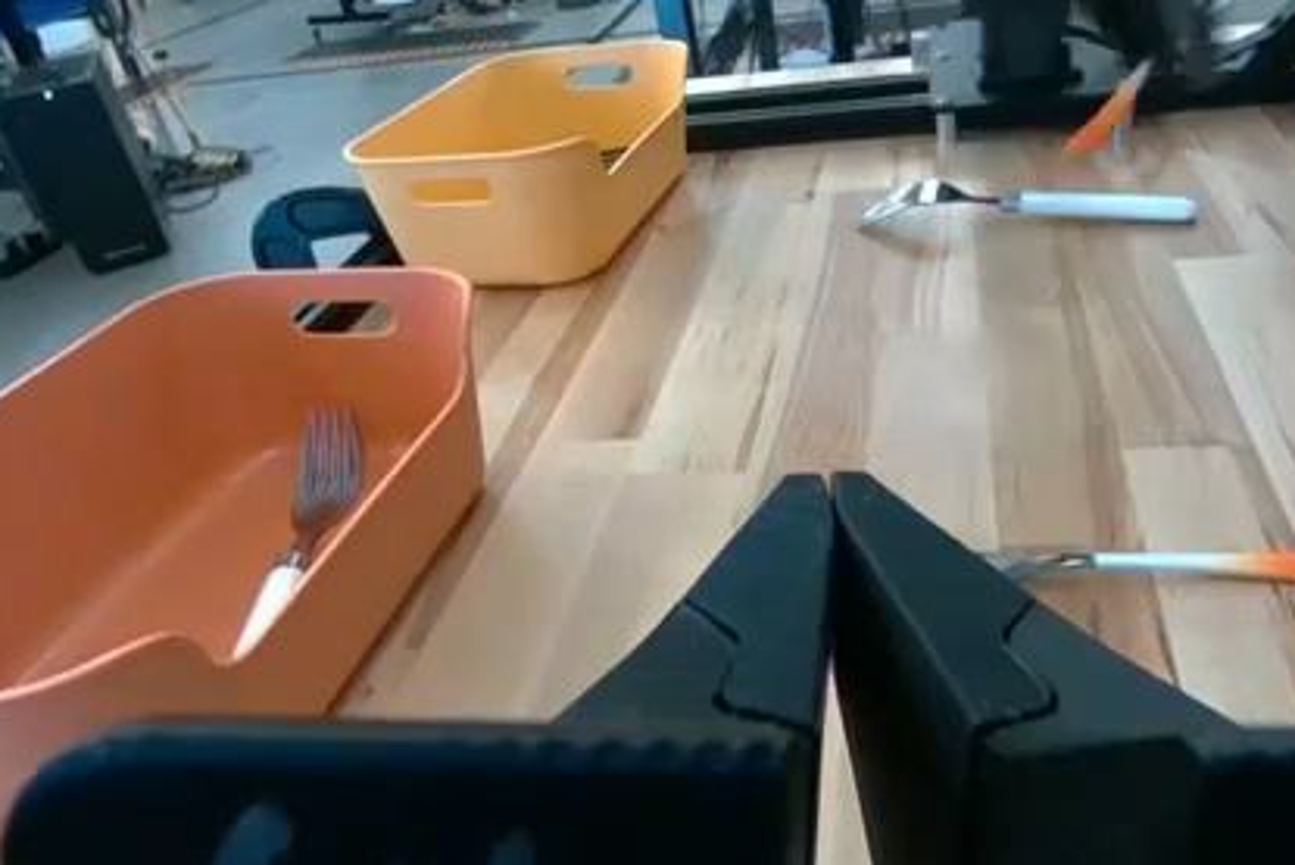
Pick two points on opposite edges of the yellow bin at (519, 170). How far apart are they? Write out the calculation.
Actual span ≈ 18.9 cm
Edge pixels: (366, 183), (686, 153)
Span in the image = √((686 - 366)² + (183 - 153)²) = 321 px
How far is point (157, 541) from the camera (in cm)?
37.6
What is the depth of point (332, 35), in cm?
533.7
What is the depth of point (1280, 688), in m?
0.256
